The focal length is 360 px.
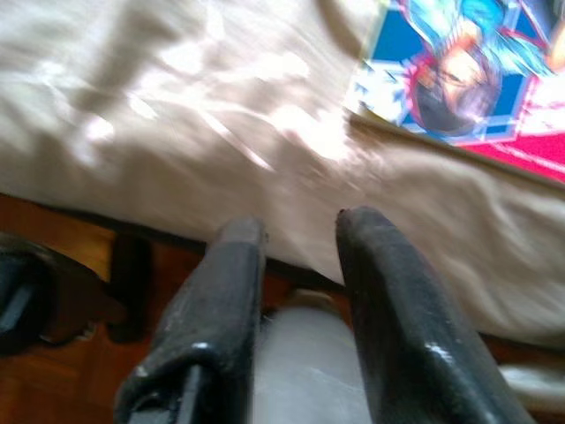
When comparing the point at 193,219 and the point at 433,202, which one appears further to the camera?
the point at 193,219

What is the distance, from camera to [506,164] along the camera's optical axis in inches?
8.45

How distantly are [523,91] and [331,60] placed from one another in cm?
12.2

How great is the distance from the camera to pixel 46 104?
0.215 meters

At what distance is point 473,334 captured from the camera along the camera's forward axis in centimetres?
6.1

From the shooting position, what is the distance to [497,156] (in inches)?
8.39

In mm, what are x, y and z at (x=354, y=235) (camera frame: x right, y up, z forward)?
(18, -6, 83)

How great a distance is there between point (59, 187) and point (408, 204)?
0.793 ft

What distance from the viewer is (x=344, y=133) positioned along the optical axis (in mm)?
216

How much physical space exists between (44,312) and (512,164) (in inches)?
18.64

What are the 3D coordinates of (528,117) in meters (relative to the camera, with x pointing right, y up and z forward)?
(0.155, 0.056, 0.216)

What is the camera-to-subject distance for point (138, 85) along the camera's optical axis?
0.704 ft

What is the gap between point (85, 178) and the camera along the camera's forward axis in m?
0.241

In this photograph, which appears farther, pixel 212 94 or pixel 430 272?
pixel 212 94

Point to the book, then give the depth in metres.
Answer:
[458, 79], 0.216 metres

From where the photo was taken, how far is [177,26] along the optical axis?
216 mm

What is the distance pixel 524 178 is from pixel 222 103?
0.194 metres
